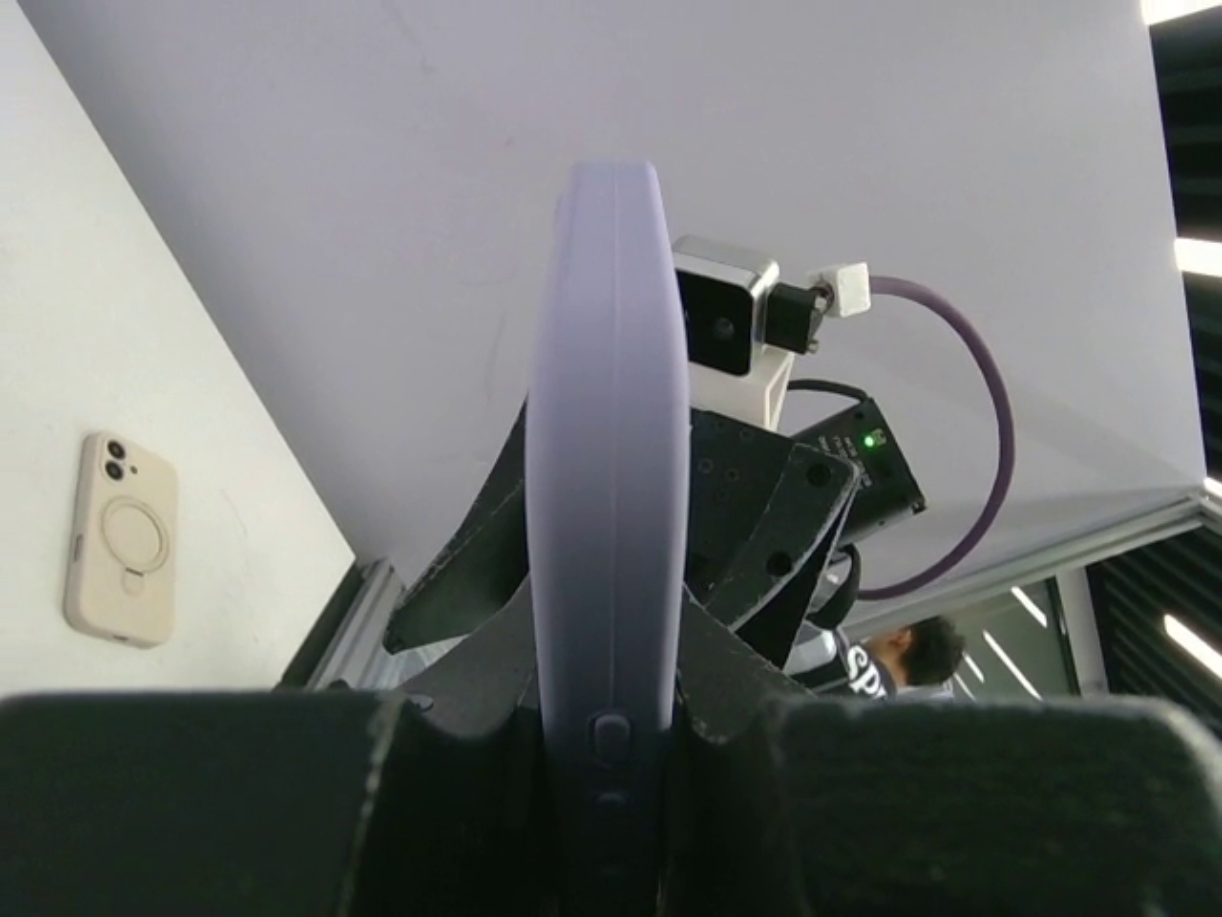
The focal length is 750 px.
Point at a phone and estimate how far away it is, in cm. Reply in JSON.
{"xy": [125, 530], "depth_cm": 51.2}
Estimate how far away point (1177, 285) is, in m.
0.771
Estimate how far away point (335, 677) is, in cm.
69.9
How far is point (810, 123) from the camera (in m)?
0.708
